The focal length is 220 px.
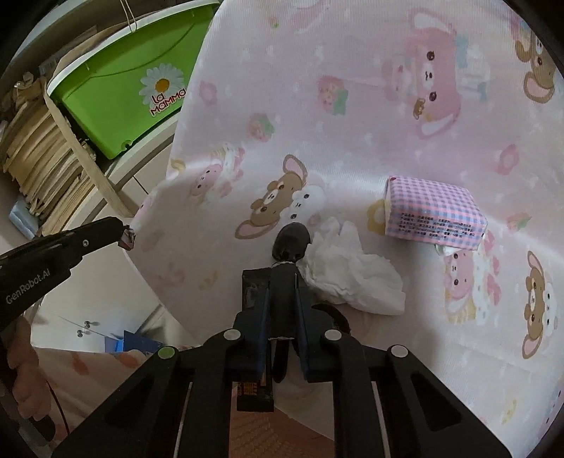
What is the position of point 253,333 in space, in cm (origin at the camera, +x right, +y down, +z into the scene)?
(-1.1, 3.8, 8.0)

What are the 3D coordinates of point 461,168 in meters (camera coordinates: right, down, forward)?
(0.139, -0.053, 0.119)

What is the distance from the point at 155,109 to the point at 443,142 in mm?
530

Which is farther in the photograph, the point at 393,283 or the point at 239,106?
the point at 239,106

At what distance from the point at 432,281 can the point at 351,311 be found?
62 mm

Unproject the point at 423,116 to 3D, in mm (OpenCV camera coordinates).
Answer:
(100, -85, 110)

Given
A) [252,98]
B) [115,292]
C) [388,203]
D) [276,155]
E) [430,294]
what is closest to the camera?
[430,294]

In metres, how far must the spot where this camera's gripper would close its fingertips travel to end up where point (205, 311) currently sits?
0.064

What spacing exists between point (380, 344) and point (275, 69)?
0.212 m

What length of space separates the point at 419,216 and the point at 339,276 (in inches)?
2.47

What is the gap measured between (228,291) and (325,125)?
15.4 centimetres

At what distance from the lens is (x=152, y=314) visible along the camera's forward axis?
59.3 centimetres

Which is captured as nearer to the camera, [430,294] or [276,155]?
[430,294]

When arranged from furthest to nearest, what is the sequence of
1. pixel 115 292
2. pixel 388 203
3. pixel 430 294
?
1. pixel 115 292
2. pixel 388 203
3. pixel 430 294

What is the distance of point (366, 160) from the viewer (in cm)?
16.6

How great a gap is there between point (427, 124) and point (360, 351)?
15.0cm

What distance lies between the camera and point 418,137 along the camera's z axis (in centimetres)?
12.5

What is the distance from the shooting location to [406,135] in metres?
0.130

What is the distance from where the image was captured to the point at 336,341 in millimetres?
71

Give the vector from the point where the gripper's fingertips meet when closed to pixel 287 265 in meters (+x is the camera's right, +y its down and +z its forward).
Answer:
(0.002, -0.018, 0.014)

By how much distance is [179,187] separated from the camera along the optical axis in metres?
0.245

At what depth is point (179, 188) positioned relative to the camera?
0.244 metres

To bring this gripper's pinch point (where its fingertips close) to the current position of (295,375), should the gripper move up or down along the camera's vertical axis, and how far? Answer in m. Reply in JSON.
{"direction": "down", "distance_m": 0.046}

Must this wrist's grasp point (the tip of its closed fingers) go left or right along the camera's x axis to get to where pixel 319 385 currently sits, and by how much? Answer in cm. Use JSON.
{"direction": "right", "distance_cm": 2.1}

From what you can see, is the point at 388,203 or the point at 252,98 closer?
the point at 388,203

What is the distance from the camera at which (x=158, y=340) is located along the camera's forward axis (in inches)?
22.61

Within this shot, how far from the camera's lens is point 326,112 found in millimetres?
152
